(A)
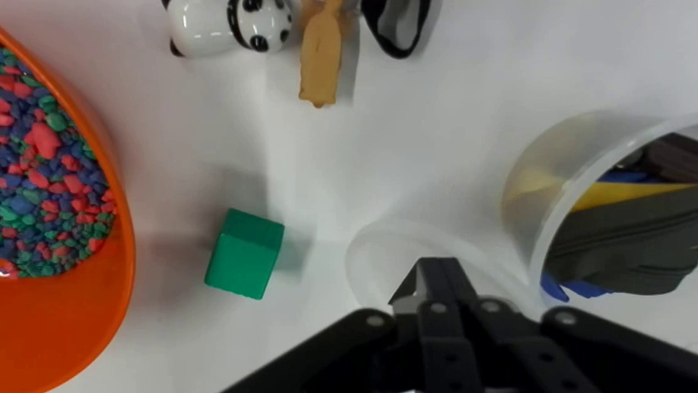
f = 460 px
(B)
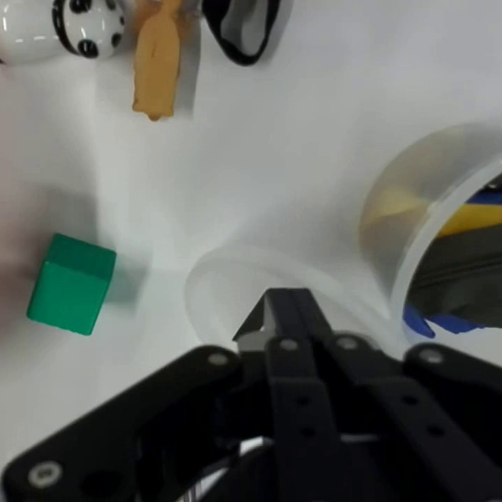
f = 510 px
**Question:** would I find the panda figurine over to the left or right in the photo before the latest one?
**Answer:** left

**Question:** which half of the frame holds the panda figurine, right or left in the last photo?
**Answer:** left

